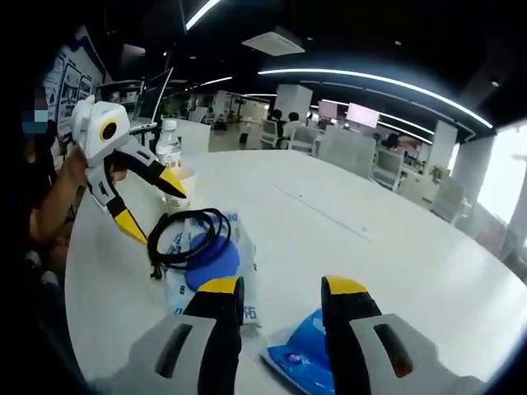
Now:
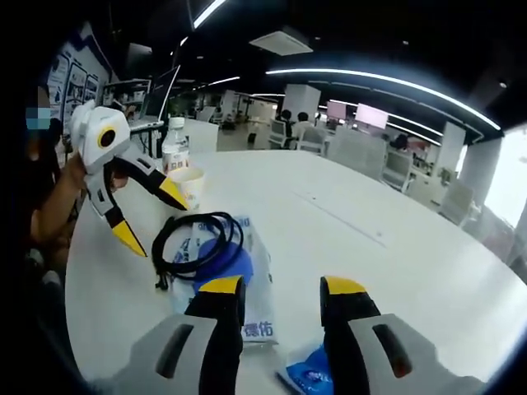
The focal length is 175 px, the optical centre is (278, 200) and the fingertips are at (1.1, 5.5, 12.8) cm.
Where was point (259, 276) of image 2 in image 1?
[245, 265]
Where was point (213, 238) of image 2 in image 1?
[203, 232]
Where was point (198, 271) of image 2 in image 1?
[189, 261]
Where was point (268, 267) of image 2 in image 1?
[253, 258]
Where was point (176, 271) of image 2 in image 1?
[169, 262]
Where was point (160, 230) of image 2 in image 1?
[155, 226]
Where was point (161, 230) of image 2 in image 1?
[155, 226]
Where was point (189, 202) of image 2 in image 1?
[182, 199]
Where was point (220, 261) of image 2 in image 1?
[209, 252]
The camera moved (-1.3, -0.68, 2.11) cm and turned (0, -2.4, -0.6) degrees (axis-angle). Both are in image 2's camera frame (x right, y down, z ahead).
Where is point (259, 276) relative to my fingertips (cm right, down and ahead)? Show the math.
In image 1: (245, 265)
Lens distortion: small
Corrected for the turn = (245, 265) rotated by (0, 2.4, 0.6) degrees = (252, 264)
Disparity in y = 264 - 276 = -12 px
Pixels from centre = 264 - 200 = 64 px
Depth = (focal length × move down - pixels from centre × move ahead) / disparity = (175 × (-0.68) - 64 × 2.11) / (-12) = (-119 - 135.04) / (-12) = -254.04 / (-12) = 21.2 cm
Right of the camera ≈ -2.4 cm
Down from the camera ≈ 9.8 cm
From the fingertips = (right, down, depth) - fingertips = (-2.4, 9.8, 21.2) - (1.1, 5.5, 12.8) = (-3.5, 4.3, 8.4) cm
Is that point where the fingertips would close? no
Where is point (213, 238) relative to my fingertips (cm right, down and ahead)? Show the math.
In image 1: (203, 232)
Lens distortion: small
Corrected for the turn = (203, 232) rotated by (0, 2.4, 0.6) degrees = (211, 231)
Disparity in y = 231 - 238 = -7 px, too small to triangulate
Depth ≈ 25.1 cm
Right of the camera ≈ -9.9 cm
Down from the camera ≈ 5.7 cm
From the fingertips = (right, down, depth) - fingertips = (-9.9, 5.7, 25.1) - (1.1, 5.5, 12.8) = (-11.0, 0.2, 12.3) cm
Is that point where the fingertips would close? no
